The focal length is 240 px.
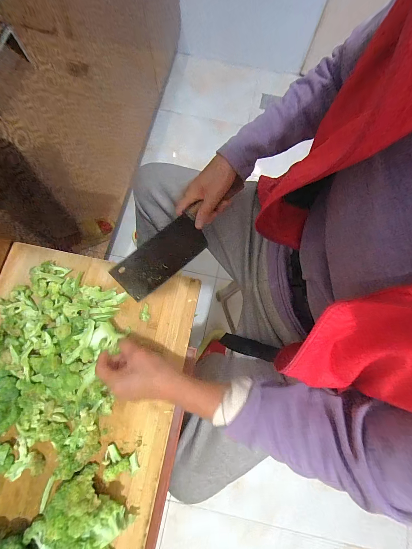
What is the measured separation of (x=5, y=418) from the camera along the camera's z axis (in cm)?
36.7

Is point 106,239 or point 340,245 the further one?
point 106,239

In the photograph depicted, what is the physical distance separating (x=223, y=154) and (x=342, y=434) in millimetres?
393

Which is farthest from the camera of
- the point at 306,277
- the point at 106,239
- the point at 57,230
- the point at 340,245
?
the point at 106,239

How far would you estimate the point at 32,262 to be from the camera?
49.4 centimetres

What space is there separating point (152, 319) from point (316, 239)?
31.6 cm

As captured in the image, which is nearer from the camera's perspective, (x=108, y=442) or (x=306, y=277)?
(x=306, y=277)

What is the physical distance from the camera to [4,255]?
48.2 centimetres

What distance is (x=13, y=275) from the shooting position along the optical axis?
48.4cm

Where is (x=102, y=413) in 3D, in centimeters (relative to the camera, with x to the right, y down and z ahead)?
(-17.5, 23.6, 41.1)

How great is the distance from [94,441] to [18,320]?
0.25 meters

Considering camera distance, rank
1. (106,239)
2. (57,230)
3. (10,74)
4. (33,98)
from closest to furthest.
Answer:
(10,74), (33,98), (57,230), (106,239)

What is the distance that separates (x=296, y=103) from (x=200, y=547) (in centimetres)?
124.9

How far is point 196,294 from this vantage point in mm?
474

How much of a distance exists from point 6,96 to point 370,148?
0.59 m

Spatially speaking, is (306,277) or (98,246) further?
(98,246)

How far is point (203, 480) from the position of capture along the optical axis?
422 millimetres

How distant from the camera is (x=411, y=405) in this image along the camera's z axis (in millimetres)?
188

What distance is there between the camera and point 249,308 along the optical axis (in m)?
0.48

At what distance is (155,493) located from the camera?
395 mm

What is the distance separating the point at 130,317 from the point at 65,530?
0.30 m

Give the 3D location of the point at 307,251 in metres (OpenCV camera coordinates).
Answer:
(0.123, -0.028, 0.295)

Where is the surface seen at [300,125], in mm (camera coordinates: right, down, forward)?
(141, -222, 362)
